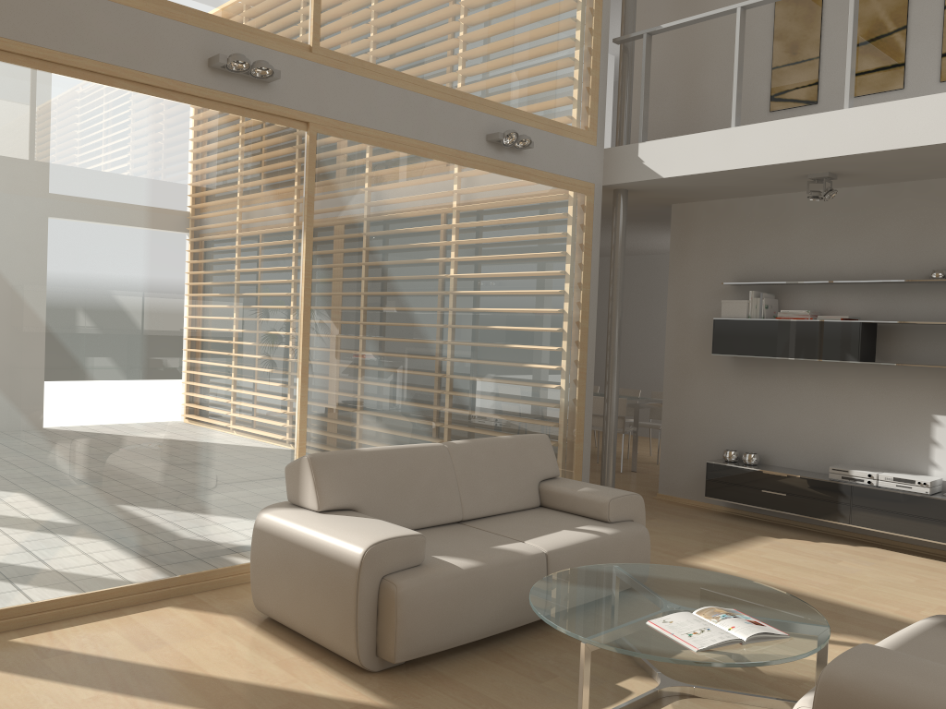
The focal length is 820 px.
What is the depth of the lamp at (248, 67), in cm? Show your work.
Edge pixels: (209, 58), (279, 76)
True size ~ 38.9 cm
Size in pixels = sqrt((279 - 209)**2 + (76 - 58)**2) = 72 px
Distance from the camera = focal length * true size / size in pixels = 820 * 38.9 / 72 = 443.0 cm
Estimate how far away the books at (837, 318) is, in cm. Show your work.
Edge pixels: (817, 317), (857, 317)
True size ~ 29.9 cm
Size in pixels = 857 - 817 = 40 px
Distance from the camera = focal length * true size / size in pixels = 820 * 29.9 / 40 = 613.0 cm
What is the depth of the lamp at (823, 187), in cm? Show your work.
Edge pixels: (806, 189), (837, 189)
True size ~ 21.8 cm
Size in pixels = 837 - 806 = 31 px
Distance from the camera = focal length * true size / size in pixels = 820 * 21.8 / 31 = 576.6 cm
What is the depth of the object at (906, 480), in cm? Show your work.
Edge pixels: (878, 476), (941, 483)
True size ~ 45.4 cm
Size in pixels = sqrt((941 - 878)**2 + (483 - 476)**2) = 63 px
Distance from the camera = focal length * true size / size in pixels = 820 * 45.4 / 63 = 590.9 cm
